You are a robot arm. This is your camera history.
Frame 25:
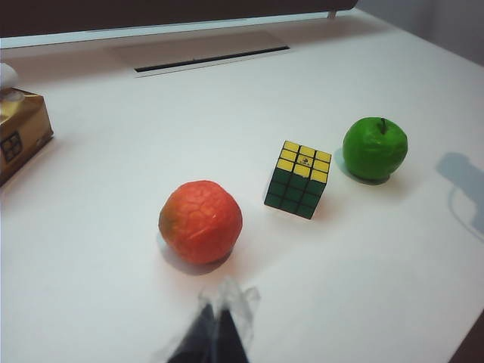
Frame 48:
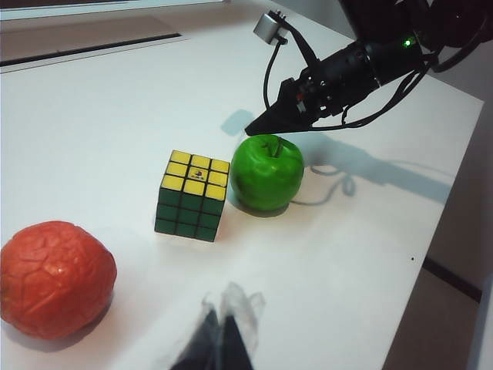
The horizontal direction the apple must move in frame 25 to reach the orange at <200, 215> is left.
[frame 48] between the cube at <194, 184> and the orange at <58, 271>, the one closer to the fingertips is the orange.
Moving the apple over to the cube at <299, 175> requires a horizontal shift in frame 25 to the left.
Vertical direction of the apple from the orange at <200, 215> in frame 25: up
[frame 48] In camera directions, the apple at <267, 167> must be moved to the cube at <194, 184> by 2.6 in to the left, 0.7 in down and 1.6 in back.
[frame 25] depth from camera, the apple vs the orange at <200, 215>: farther
